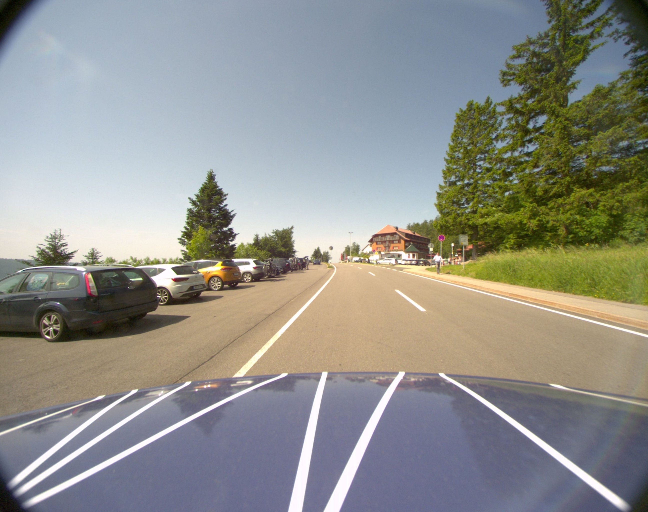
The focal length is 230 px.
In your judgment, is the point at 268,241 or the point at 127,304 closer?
the point at 127,304

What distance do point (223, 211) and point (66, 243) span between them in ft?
41.7

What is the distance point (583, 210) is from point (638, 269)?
1170 cm

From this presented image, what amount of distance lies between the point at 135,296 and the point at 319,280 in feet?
38.3

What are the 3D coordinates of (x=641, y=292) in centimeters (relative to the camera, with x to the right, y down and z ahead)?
(932, 101, 671)

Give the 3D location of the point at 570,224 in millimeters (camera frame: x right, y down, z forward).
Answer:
(17162, -2407, 15910)

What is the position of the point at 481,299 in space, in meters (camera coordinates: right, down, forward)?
(5.78, 1.52, 8.42)

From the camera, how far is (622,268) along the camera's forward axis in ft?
25.1

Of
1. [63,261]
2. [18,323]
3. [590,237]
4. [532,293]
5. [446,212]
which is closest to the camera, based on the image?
[18,323]

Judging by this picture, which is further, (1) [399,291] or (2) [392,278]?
(2) [392,278]

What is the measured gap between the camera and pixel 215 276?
11.2 m

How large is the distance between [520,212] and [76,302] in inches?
1038

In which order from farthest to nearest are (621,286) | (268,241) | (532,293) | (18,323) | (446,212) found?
(268,241)
(446,212)
(532,293)
(621,286)
(18,323)

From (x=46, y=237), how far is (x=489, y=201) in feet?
130

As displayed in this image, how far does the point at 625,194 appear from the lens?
15.1 meters

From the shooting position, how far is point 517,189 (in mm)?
19652

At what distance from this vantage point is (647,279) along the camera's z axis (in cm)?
708

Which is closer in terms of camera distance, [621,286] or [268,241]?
[621,286]

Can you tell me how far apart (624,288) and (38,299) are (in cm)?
1528

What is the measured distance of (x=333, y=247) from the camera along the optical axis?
34596 millimetres

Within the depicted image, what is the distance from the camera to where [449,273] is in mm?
18827

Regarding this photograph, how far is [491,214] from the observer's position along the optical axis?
73.9 feet

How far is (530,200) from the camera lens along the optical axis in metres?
19.9
